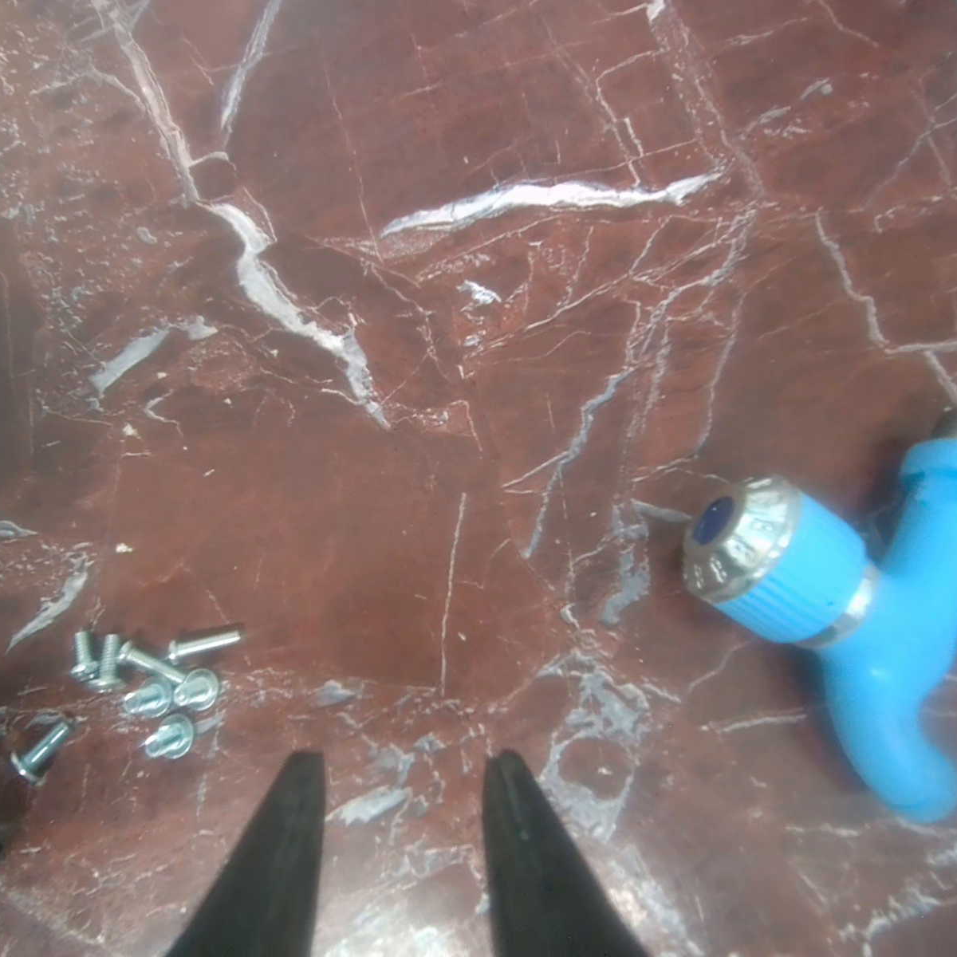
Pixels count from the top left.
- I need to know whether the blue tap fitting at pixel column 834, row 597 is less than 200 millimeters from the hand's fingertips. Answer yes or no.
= yes
